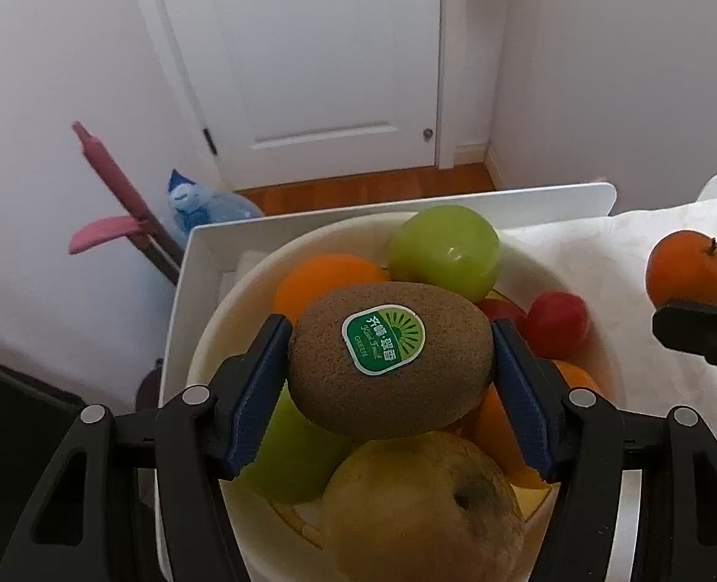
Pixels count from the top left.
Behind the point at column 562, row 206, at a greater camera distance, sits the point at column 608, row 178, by 362 mm.
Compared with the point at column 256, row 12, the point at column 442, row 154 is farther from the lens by 470 mm.
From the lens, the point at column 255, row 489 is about 132 mm away.
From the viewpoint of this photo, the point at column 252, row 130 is 1094 mm away.
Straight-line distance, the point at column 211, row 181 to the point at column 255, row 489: 1279 mm.
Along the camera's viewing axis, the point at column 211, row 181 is 1227 mm out.
